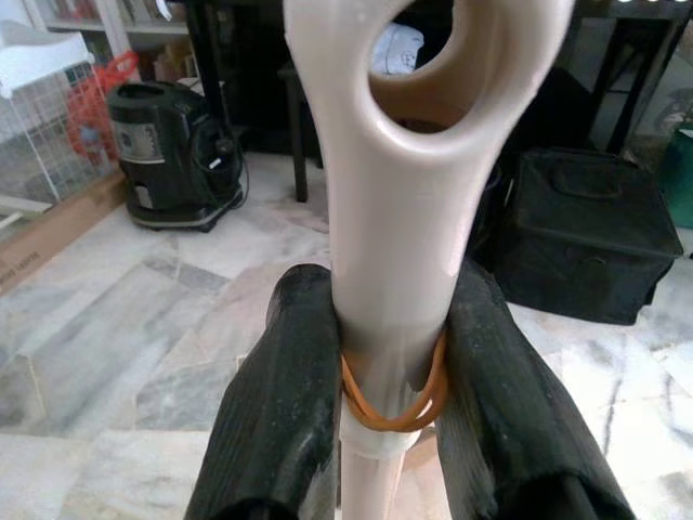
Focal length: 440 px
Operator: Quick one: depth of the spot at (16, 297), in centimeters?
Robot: 114.8 cm
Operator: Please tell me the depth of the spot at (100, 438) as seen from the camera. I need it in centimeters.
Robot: 86.2 cm
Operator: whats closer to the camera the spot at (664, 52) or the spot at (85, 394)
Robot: The spot at (85, 394)
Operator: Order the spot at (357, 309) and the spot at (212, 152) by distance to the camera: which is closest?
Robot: The spot at (357, 309)
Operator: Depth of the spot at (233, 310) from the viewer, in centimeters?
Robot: 111.8 cm
